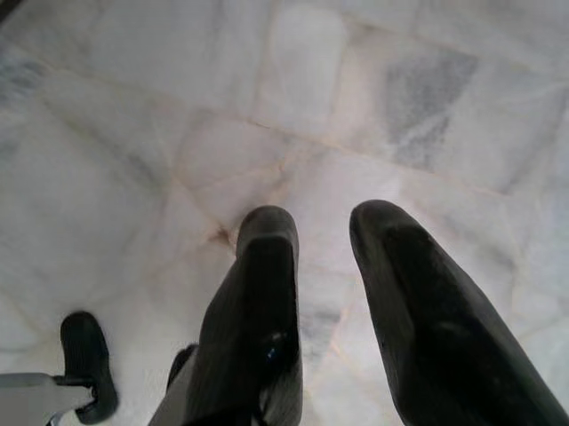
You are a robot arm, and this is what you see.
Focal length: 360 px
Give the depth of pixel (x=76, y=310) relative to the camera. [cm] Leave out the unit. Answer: 65.9
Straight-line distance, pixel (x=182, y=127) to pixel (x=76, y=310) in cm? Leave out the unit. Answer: 39.2
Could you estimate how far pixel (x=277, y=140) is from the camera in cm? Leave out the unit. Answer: 68.0
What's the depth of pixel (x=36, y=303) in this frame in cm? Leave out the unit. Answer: 66.1
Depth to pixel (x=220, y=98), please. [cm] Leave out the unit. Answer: 68.5
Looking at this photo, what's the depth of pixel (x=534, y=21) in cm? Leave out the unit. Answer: 76.5
